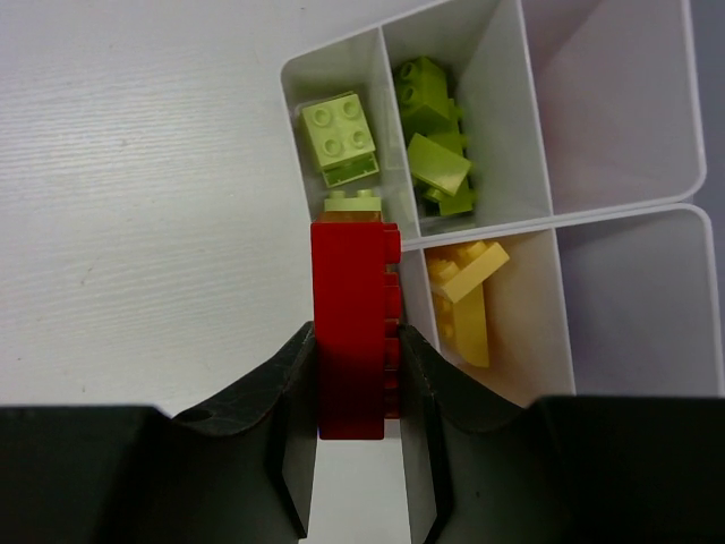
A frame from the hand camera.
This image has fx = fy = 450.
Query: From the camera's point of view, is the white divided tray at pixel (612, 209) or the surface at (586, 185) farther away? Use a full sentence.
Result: Looking at the surface at (586, 185) and the white divided tray at pixel (612, 209), the one further back is the surface at (586, 185).
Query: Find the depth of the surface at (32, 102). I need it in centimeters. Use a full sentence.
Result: The surface at (32, 102) appears at a camera distance of 26.1 cm.
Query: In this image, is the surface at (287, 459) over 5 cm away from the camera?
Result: yep
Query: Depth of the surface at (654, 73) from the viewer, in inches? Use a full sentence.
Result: The surface at (654, 73) lies at roughly 6.6 in from the camera.
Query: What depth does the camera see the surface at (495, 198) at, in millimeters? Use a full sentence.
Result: The camera is separated from the surface at (495, 198) by 228 mm.
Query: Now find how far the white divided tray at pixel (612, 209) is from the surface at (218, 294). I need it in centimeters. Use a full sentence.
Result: From the surface at (218, 294) to the white divided tray at pixel (612, 209) it is 22.0 cm.
